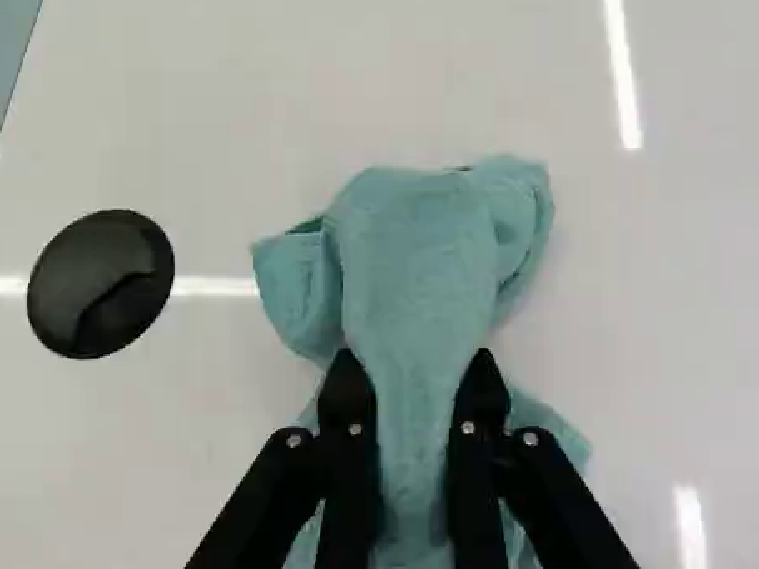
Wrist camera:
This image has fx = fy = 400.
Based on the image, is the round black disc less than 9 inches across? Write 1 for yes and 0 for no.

1

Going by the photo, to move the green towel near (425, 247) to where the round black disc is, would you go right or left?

Left

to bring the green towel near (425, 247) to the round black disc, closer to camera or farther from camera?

Farther

